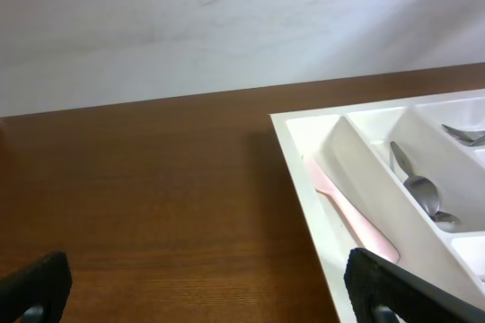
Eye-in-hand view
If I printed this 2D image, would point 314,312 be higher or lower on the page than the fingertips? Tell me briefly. Point 314,312 is lower in the 2D image.
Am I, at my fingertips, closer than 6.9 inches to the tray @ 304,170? No.
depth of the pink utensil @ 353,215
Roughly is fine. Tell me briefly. The pink utensil @ 353,215 sits 12 inches from the camera.
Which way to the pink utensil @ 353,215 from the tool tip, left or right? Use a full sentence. The lateral correction needed for the pink utensil @ 353,215 is to the right.
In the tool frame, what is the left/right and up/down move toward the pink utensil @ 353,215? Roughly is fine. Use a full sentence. The gripper should go 6 inches to the right and 4 inches down.
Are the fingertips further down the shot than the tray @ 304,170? Yes.
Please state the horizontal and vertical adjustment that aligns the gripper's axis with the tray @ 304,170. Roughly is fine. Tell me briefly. Move 4 inches to the right and 3 inches down.
